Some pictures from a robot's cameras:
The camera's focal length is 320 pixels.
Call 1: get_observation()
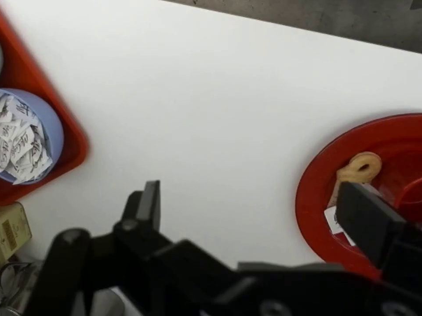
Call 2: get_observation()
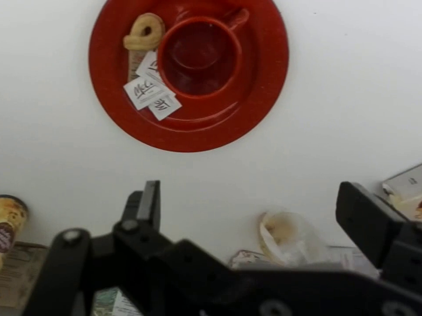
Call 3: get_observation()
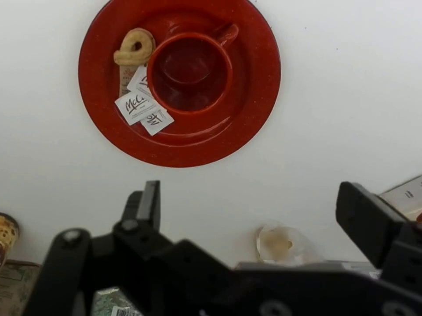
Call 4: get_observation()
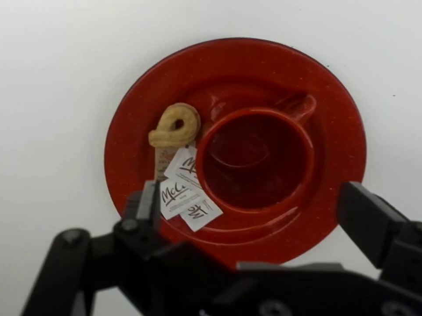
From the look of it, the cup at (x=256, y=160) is 339 mm from the camera.
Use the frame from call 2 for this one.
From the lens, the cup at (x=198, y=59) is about 427 mm away.
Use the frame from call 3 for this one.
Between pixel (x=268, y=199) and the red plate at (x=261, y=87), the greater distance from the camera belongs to pixel (x=268, y=199).
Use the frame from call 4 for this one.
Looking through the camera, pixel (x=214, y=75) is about 304 mm away.
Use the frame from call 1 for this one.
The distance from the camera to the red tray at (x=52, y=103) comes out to 513 mm.
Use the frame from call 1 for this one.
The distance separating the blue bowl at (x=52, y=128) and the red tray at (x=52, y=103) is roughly 51 mm.
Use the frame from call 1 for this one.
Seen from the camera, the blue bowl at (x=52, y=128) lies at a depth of 488 mm.
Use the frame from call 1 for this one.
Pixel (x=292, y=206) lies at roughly 501 mm from the camera.
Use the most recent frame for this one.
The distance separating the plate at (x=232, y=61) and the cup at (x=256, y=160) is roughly 104 mm.
